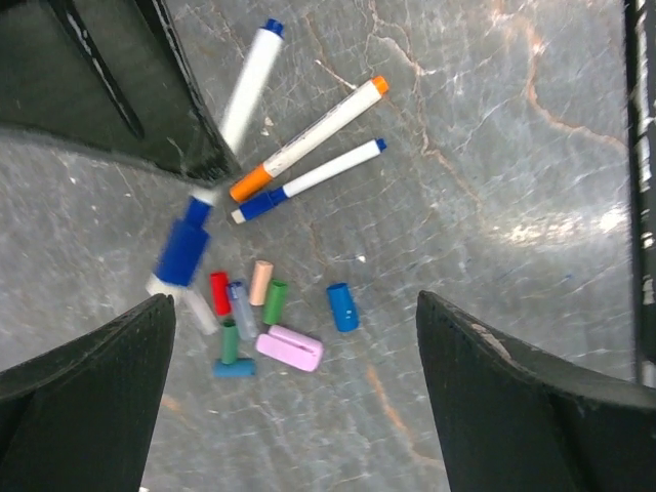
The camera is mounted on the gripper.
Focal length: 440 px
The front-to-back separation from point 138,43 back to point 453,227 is 6.4 in.
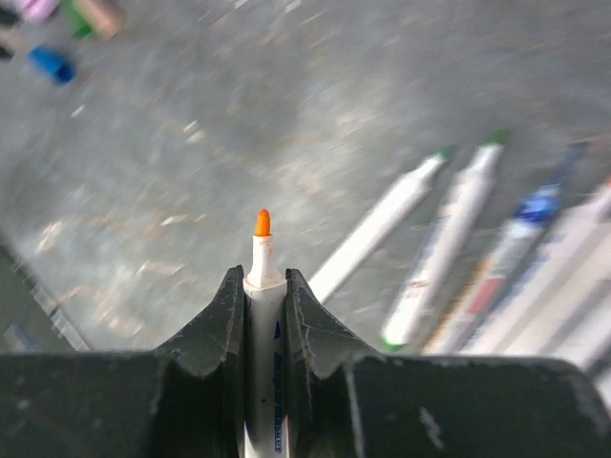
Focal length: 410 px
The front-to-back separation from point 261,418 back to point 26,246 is 9.1 in.
